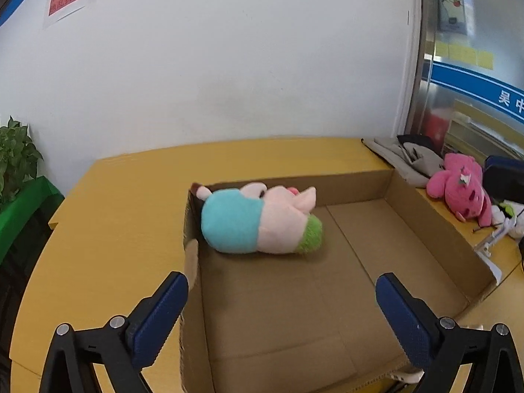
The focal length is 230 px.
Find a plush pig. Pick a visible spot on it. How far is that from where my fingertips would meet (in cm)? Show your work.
Where the fingertips would meet: at (280, 266), depth ≈ 13.1 cm
Plush pig: at (241, 221), depth ≈ 28.6 cm
Forward = object depth - fingertip depth = 28.6 - 13.1 = 15.5 cm
Right of the fingertips ≈ -5.1 cm
Down from the fingertips ≈ -1.7 cm
Total distance = sqrt(forward^2 + right^2 + down^2) = sqrt(15.5^2 + (-5.1)^2 + (-1.7)^2) = 16.4 cm
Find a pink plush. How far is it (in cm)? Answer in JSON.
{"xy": [459, 184], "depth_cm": 44.6}
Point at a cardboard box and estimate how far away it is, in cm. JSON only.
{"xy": [280, 335], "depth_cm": 25.1}
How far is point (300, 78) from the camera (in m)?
0.707
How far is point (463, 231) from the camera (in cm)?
43.2
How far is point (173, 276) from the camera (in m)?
0.098
